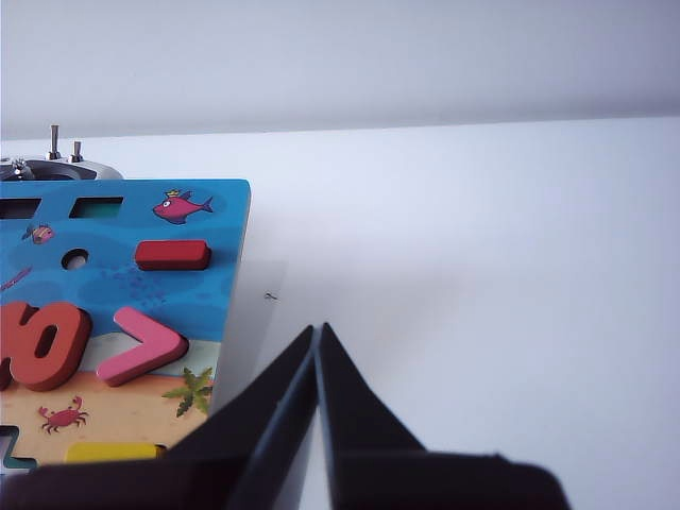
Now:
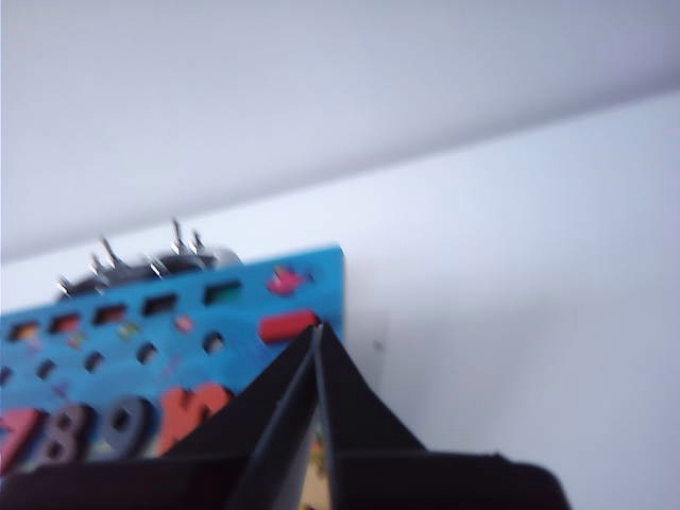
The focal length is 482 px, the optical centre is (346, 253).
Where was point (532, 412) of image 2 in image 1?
[414, 377]
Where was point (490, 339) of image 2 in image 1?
[384, 304]
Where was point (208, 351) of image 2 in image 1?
[67, 267]
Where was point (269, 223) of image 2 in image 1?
[166, 157]
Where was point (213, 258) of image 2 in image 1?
[91, 171]
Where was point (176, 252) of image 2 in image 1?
[47, 158]
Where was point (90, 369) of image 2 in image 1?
out of view
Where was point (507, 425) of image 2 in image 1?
[388, 387]
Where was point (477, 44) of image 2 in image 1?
[417, 20]
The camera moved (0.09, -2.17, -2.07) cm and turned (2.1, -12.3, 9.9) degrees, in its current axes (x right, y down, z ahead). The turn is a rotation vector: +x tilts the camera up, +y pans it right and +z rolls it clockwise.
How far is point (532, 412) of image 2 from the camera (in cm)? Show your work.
In image 1: (414, 377)
Lens distortion: small
Without the rotation = (414, 377) rotated by (-2.1, 12.3, -9.9) degrees = (549, 380)
Shift in y = 380 − 412 = -32 px
Pixels from centre = 380 − 253 = 127 px
Depth = (focal length × move down − pixels from centre × move ahead) / shift = (482 × (-2.17) − 127 × (-2.07)) / (-32) = (-1045.94 − (-262.89)) / (-32) = -783.05 / (-32) = 24.5 cm
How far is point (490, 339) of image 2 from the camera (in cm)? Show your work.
In image 1: (384, 304)
Lens distortion: small
Without the rotation = (384, 304) rotated by (-2.1, 12.3, -9.9) degrees = (502, 308)
Shift in y = 308 − 339 = -31 px
Pixels from centre = 308 − 253 = 55 px
Depth = (focal length × move down − pixels from centre × move ahead) / shift = (482 × (-2.17) − 55 × (-2.07)) / (-31) = (-1045.94 − (-113.85)) / (-31) = -932.09 / (-31) = 30.1 cm
